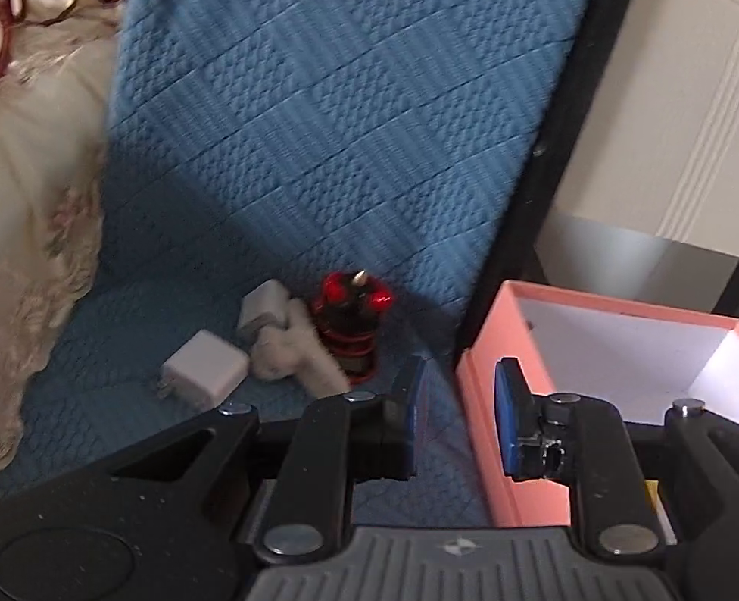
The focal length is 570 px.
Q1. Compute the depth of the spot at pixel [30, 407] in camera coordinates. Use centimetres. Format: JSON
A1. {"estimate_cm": 37.8}

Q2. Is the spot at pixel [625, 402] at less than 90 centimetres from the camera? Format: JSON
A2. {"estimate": true}

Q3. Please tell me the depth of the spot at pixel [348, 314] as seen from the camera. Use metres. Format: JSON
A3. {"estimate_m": 0.489}

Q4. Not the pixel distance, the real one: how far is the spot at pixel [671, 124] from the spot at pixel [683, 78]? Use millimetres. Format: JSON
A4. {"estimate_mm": 44}

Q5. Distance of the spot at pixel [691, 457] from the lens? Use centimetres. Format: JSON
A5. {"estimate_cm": 7.6}

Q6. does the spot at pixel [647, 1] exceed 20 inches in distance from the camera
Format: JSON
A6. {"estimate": false}

